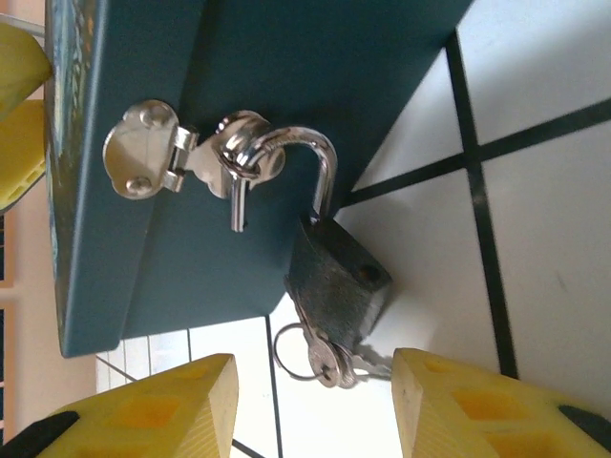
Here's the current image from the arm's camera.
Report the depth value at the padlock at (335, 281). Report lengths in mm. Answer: about 101 millimeters
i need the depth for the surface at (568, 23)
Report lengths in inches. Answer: about 2.8 inches
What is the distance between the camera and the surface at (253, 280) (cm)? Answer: about 13.2 centimeters
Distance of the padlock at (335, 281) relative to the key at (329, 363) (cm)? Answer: about 3.2 centimeters
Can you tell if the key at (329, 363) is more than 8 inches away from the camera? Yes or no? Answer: no
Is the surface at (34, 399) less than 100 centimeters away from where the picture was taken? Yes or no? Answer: yes
